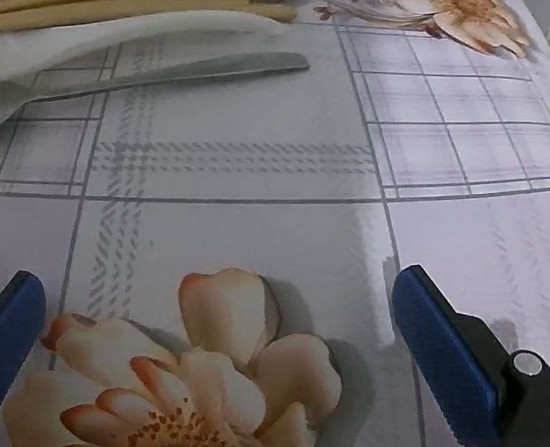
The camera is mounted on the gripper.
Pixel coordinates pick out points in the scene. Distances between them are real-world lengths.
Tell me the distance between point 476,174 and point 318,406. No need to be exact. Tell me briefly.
approx 4 in
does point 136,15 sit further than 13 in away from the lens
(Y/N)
N
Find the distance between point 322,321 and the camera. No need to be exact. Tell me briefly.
5 in from the camera.
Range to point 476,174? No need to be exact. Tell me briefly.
6 in or so.
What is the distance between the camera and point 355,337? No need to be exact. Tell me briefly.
5 in from the camera.
